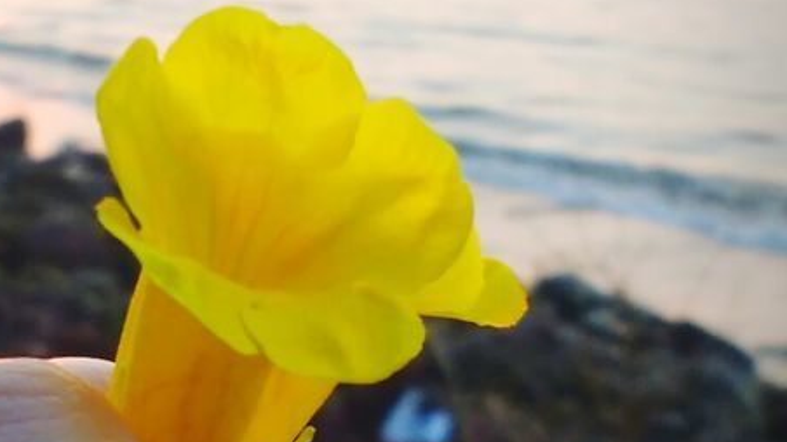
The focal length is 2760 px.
Could you tell me how long the flower petal @ (281, 314) is in the real world (meters)? Round it. Answer in JSON.
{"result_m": 0.03}
